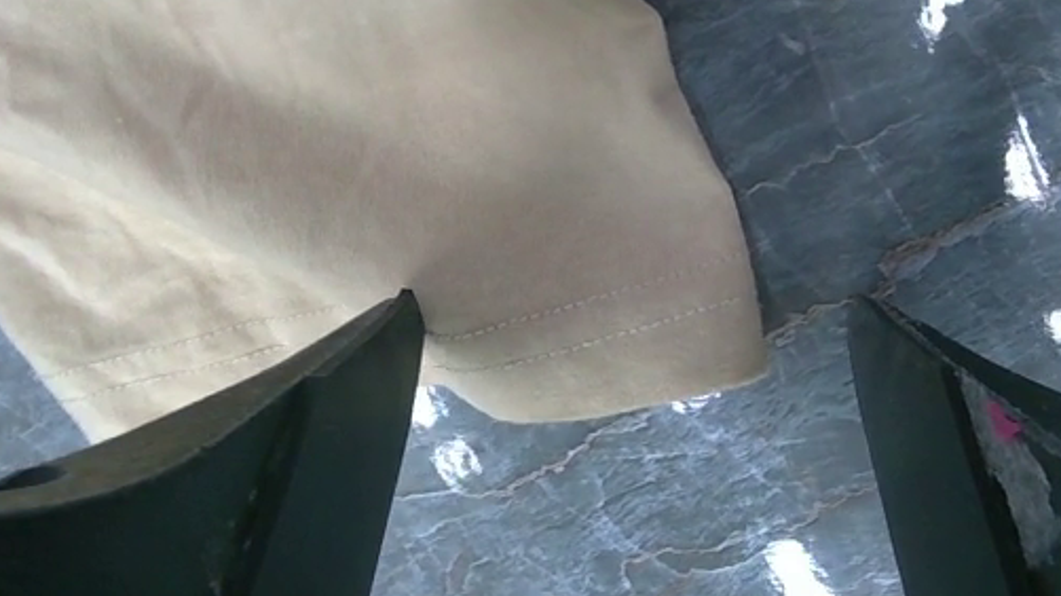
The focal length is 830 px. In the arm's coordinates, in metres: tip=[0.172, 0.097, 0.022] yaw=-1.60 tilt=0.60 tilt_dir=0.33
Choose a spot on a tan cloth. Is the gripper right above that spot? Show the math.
Tan cloth: pixel (318, 53)
Spot straight below the gripper: (637, 313)
Offset right in the picture ~ -0.062 m
Offset up in the picture ~ 0.044 m
Picture right, in the arm's axes = (cos(yaw), sin(yaw)) = (cos(-1.60), sin(-1.60)) = (-0.029, -1.000)
Picture up, in the arm's axes = (-sin(yaw), cos(yaw)) = (1.000, -0.029)
Move = offset right * picture right + offset up * picture up = -0.062 * (-0.029, -1.000) + 0.044 * (1.000, -0.029) = (0.046, 0.061) m
Goal = tip + move = (0.172, 0.097) + (0.046, 0.061) = (0.218, 0.158) m
Length of the move = sqrt(0.046**2 + 0.061**2) = 0.076 m
Lined up (within 0.02 m)? 0.076 >= 0.02, so no
